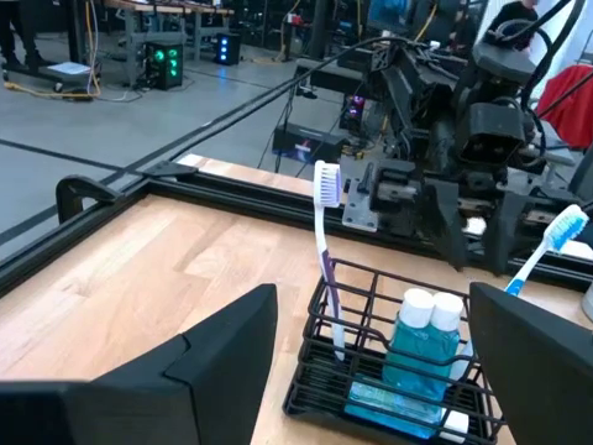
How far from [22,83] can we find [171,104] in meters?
1.311

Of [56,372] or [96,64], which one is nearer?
[56,372]

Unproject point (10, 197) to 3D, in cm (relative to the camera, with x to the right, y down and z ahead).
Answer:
(-149.4, -13.2, 223.3)

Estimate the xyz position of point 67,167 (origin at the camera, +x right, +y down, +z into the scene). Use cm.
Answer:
(-142.7, -34.3, 263.8)

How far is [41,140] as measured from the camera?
294.1 cm

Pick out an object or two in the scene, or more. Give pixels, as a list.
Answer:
- upright white toothbrush [326, 249]

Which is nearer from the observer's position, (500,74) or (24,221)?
(500,74)

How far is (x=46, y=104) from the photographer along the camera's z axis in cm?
362.5

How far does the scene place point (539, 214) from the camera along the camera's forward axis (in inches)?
14.00

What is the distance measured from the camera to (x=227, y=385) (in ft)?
0.236

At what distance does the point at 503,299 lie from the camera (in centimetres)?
8.8

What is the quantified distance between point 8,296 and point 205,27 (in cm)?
573.2

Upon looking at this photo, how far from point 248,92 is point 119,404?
5307 mm

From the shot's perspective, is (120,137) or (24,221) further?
(120,137)

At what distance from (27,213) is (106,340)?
2.139 m

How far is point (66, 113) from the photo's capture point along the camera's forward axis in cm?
351.2

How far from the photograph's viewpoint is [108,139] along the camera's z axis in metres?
3.152

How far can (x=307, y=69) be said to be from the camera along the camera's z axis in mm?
1155
